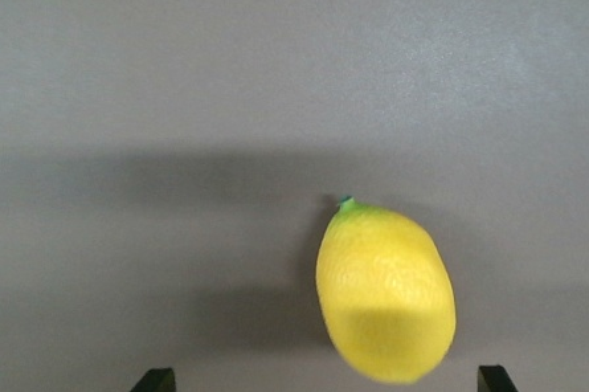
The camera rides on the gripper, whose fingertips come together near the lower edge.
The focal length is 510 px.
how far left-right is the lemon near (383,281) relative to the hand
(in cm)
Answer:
2 centimetres right
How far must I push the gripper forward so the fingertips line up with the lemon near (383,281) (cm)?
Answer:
about 5 centimetres
